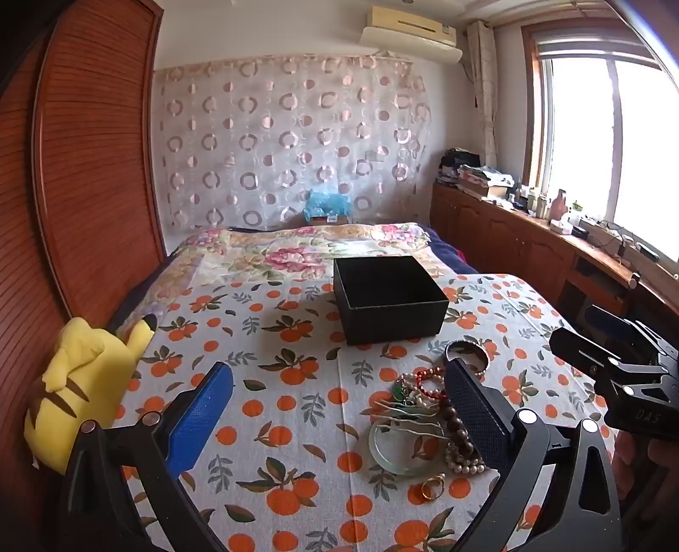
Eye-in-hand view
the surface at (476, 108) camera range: 5.5 ft
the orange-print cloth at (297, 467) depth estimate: 0.6 ft
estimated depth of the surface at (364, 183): 6.8 ft
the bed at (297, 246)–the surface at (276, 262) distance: 0.7 ft
